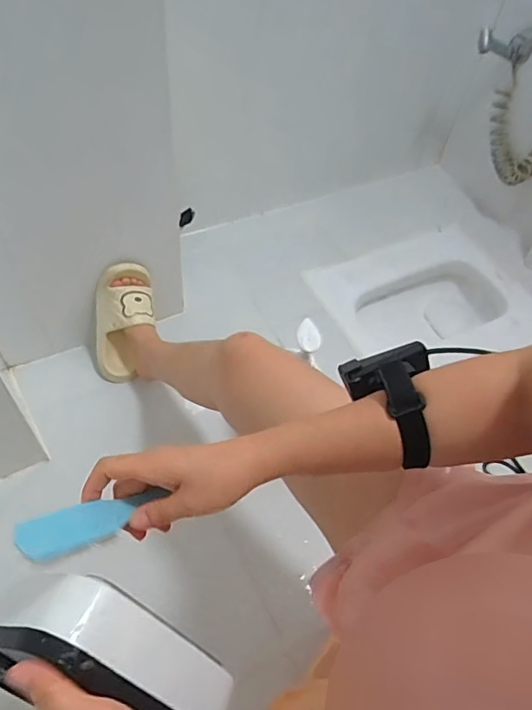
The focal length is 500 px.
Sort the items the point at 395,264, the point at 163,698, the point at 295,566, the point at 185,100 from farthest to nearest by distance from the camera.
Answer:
1. the point at 185,100
2. the point at 395,264
3. the point at 295,566
4. the point at 163,698

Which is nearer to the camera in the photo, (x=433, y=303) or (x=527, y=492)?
(x=527, y=492)

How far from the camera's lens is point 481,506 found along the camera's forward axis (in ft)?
1.285

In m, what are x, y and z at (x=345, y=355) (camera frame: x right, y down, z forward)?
(0.193, 0.006, 1.237)

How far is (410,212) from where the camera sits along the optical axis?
1.358 metres

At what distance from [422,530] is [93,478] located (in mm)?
275

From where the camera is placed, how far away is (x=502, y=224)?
1.469 m

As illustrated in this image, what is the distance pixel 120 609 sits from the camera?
35.4 centimetres

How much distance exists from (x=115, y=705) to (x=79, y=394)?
721mm

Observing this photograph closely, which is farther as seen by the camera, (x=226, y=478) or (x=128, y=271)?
(x=128, y=271)

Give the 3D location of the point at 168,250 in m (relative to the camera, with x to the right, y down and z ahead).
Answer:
(-0.212, -0.220, 1.090)

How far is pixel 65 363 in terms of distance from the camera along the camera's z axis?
96.8cm

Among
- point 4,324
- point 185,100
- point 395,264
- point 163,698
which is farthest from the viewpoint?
point 185,100

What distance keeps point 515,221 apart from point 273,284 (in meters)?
0.770

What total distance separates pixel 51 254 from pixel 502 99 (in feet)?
4.082

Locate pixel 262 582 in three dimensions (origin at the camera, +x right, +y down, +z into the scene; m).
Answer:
(-0.008, 0.373, 0.785)

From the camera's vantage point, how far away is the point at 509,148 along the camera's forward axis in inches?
54.77

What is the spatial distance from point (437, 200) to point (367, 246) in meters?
0.280

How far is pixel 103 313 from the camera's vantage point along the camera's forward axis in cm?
94.9

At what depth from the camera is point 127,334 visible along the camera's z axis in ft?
3.087

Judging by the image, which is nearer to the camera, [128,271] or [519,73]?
[128,271]

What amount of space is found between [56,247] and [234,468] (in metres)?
0.740

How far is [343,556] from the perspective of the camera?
1.619ft
